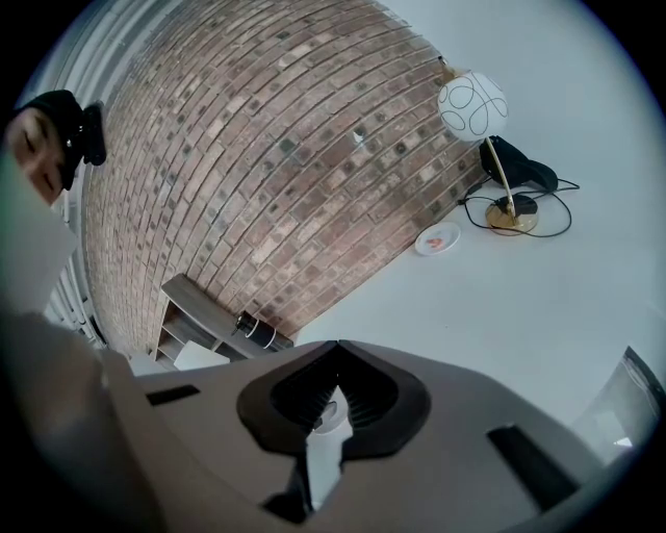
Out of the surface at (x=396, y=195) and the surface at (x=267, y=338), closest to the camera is the surface at (x=396, y=195).
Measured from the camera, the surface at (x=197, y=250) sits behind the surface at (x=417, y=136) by 10.1 cm.
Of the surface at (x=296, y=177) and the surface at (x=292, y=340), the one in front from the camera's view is the surface at (x=296, y=177).
